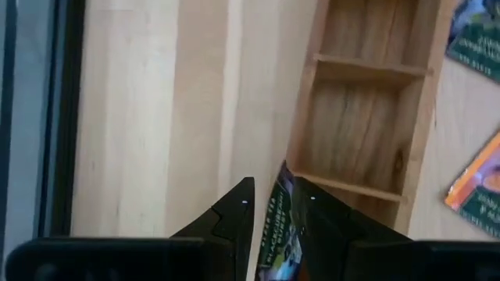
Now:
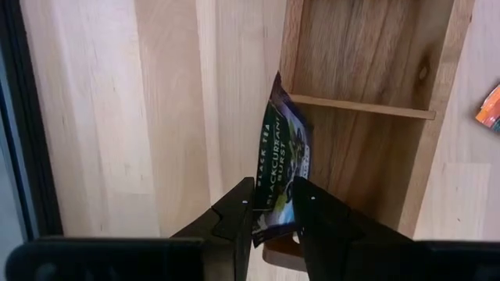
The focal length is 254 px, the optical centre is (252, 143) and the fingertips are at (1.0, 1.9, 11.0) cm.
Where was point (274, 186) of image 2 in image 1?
[274, 247]
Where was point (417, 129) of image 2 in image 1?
[393, 209]
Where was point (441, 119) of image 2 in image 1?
[412, 203]
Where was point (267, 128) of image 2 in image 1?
[273, 201]
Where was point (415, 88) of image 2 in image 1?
[393, 175]
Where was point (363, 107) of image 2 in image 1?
[351, 187]
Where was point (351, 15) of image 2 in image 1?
[344, 112]
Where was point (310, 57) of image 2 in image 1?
[311, 140]
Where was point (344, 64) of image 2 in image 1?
[338, 148]
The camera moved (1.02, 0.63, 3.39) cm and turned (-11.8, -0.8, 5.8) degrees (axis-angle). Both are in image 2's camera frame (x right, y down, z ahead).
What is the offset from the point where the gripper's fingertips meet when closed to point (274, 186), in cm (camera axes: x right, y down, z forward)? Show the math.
Match in image 1: (274, 247)
Lens distortion: small
With the camera's turn undone = (274, 247) rotated by (11.8, 0.8, -5.8) degrees = (283, 187)
Shift in x = 283 - 274 = 9 px, too small to triangulate
Estimated depth ≈ 10.1 cm
Right of the camera = (x - centre x) * depth / focal length = (274 - 252) * 10.1 / 254 = 0.9 cm
Down from the camera = (y - centre y) * depth / focal length = (186 - 143) * 10.1 / 254 = 1.7 cm
Offset = (right, down, depth) - fingertips = (0.9, 1.7, 10.1) - (1.0, 1.9, 11.0) = (-0.1, -0.2, -0.9) cm
Would closing now pinch that exact spot? yes
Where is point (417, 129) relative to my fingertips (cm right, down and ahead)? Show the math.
Match in image 1: (393, 209)
Lens distortion: small
With the camera's turn undone = (393, 209) rotated by (11.8, 0.8, -5.8) degrees = (397, 141)
Shift in x = 397 - 417 = -20 px
Pixels from centre = 397 - 252 = 145 px
Depth = (focal length * move right - pixels from centre * move ahead) / shift = (254 * 1.02 - 145 * 3.39) / (-20) = (259.08 - 491.55) / (-20) = -232.47 / (-20) = 11.6 cm
Right of the camera = (x - centre x) * depth / focal length = (417 - 252) * 11.6 / 254 = 7.5 cm
Down from the camera = (y - centre y) * depth / focal length = (129 - 143) * 11.6 / 254 = -0.6 cm
Offset = (right, down, depth) - fingertips = (7.5, -0.6, 11.6) - (1.0, 1.9, 11.0) = (6.5, -2.5, 0.6) cm
Would closing now pinch that exact spot? no
